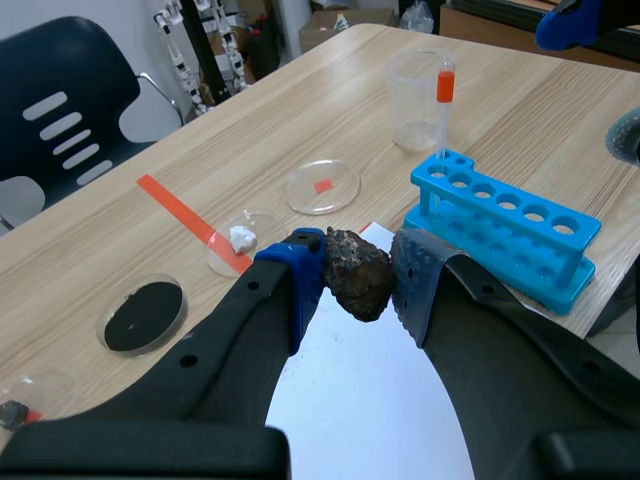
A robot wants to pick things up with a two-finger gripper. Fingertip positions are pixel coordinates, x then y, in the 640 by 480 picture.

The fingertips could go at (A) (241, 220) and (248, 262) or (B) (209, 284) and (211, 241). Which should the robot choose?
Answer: A

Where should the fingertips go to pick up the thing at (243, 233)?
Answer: [[224, 246], [264, 236]]

